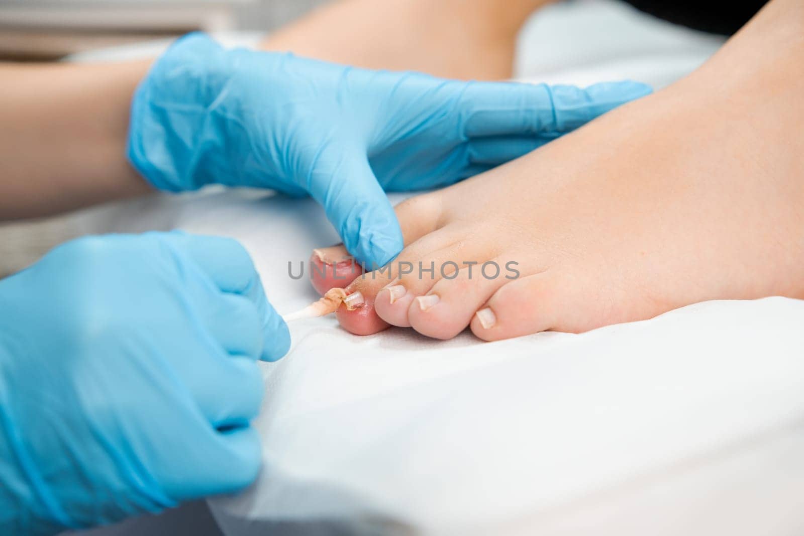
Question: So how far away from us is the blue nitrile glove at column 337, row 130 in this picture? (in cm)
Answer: 30.4 centimetres

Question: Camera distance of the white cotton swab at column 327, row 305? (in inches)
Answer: 10.4 inches

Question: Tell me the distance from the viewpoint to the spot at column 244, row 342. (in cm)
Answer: 22.2 centimetres

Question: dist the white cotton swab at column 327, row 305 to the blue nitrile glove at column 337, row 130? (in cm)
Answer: 8.1 centimetres

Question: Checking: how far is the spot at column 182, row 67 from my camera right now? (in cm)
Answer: 33.5 centimetres

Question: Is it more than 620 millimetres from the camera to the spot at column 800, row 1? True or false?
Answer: False

